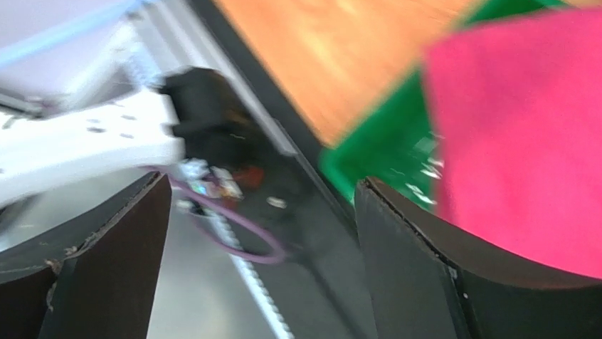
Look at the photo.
The correct sideways move for the gripper to line up with the green tray at (x=384, y=152) is to the right.
Horizontal direction the fabric at (x=577, y=92) must be moved in the image to align with the gripper: left.
In this shot, the vertical image direction of the fabric at (x=577, y=92) with respect to the green tray at (x=384, y=152) is up.
